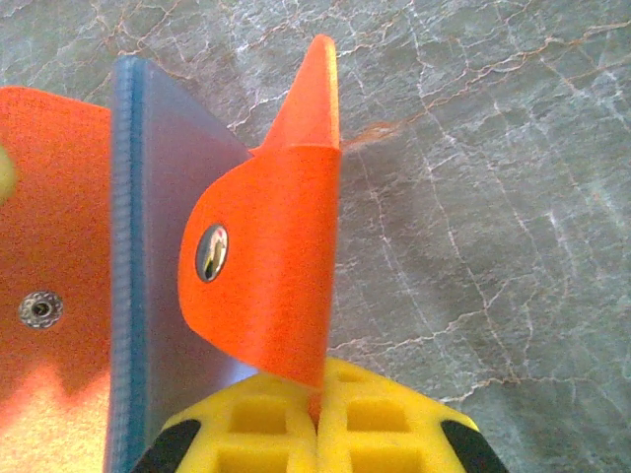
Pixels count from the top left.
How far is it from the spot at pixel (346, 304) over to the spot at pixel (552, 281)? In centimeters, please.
~5.9 cm

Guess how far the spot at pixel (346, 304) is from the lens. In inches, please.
~4.9 in

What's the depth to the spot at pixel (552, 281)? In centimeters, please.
~10.3 cm

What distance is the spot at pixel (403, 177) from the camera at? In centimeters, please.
~12.2 cm

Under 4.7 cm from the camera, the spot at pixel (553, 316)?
no

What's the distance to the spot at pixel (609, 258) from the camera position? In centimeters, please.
~9.9 cm

